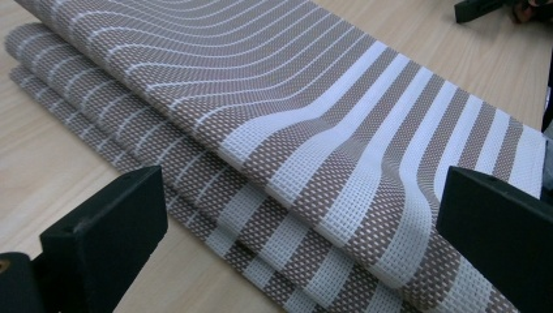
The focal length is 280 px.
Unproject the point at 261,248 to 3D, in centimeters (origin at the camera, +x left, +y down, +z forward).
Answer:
(0.6, 3.9, 12.0)

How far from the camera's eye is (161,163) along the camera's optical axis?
0.13 m

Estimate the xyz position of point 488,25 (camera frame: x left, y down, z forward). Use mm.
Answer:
(-238, -148, 316)

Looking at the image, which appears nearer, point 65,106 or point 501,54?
point 65,106

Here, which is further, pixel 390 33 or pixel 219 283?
pixel 390 33

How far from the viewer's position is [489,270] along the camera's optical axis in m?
0.07

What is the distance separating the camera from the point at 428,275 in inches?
3.87

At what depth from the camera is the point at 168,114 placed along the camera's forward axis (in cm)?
11.6

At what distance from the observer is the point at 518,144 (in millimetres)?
218

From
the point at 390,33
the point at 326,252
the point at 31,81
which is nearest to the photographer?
the point at 326,252

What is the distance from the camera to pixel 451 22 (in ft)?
1.02

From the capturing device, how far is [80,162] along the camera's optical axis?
0.496ft

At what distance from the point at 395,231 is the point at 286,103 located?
0.11 metres

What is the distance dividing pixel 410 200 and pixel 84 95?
0.526 ft

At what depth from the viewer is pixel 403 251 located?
10.1cm

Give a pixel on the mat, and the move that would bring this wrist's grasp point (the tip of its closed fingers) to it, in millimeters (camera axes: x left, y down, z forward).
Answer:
[313, 131], offset (-8, -20, 23)

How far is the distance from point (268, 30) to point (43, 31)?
15.3 cm

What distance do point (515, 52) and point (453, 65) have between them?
0.09 metres
